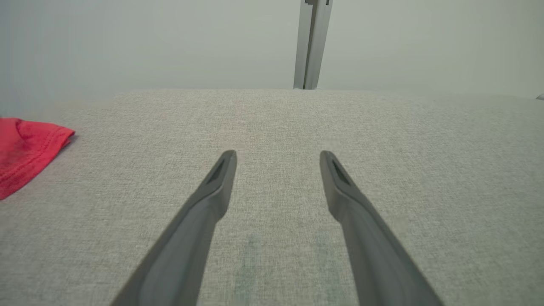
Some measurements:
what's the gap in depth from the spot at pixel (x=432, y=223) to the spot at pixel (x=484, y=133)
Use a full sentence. The depth gap between the spot at pixel (x=432, y=223) and the farther spot at pixel (x=484, y=133) is 0.098 meters.
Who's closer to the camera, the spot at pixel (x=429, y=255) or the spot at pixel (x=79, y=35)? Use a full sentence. The spot at pixel (x=429, y=255) and the spot at pixel (x=79, y=35) differ in depth, and the closer of them is the spot at pixel (x=429, y=255).
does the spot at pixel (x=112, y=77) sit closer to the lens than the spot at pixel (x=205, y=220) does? No
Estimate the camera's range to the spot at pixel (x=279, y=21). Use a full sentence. From the lens, the spot at pixel (x=279, y=21) is about 0.533 meters away.
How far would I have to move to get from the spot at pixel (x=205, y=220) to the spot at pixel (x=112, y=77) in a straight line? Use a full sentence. The actual distance between the spot at pixel (x=205, y=220) and the spot at pixel (x=112, y=77) is close to 0.709 meters.
